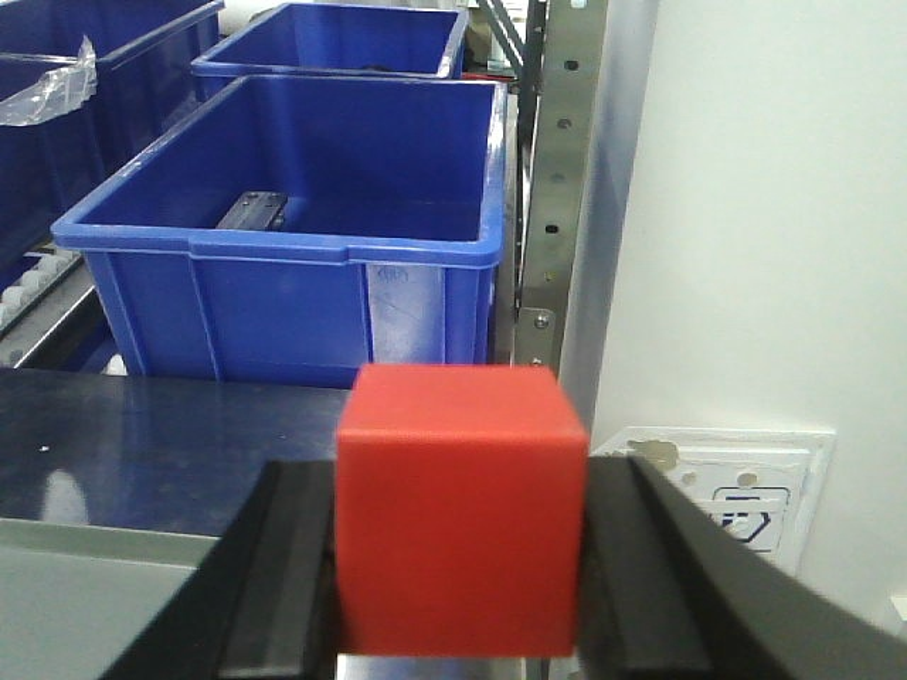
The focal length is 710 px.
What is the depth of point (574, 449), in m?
0.089
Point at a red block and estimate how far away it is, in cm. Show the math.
Pixel: (461, 459)
Edges: (336, 509), (581, 512)
Apparent size = sqrt((581 - 336)^2 + (512 - 509)^2) = 245 px
Actual size: about 3.2 cm
Depth = focal length * actual size / apparent size = 710 * 3.2 / 245 = 9.3 cm
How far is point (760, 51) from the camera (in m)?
0.667
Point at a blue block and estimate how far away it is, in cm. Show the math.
Pixel: (376, 269)
Edges: (54, 226), (502, 235)
Apparent size = sqrt((502 - 54)^2 + (235 - 226)^2) = 448 px
Actual size: about 34.7 cm
Depth = focal length * actual size / apparent size = 710 * 34.7 / 448 = 55.0 cm
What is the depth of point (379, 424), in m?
0.087
